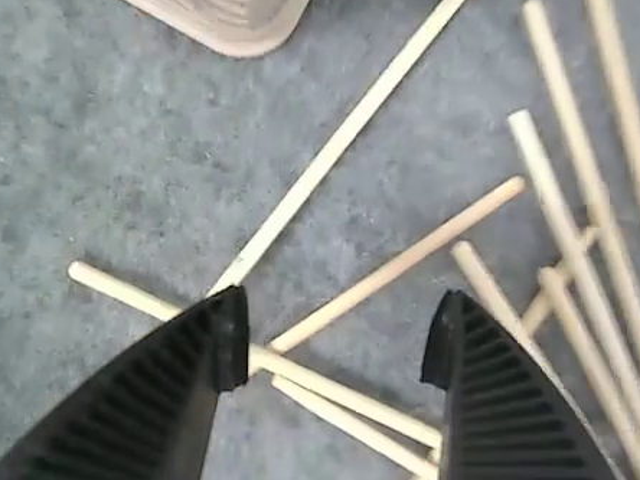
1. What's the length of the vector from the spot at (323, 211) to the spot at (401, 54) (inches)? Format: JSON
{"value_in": 2.2}
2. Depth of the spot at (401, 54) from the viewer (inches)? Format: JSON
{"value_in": 7.9}
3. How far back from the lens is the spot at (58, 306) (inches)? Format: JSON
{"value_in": 8.1}
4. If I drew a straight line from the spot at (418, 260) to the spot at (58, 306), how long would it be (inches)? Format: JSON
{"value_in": 4.6}
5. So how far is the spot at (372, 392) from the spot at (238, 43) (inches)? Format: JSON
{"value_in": 4.8}
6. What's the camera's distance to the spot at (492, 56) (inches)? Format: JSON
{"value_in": 8.1}
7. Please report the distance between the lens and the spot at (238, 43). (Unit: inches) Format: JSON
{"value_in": 7.7}
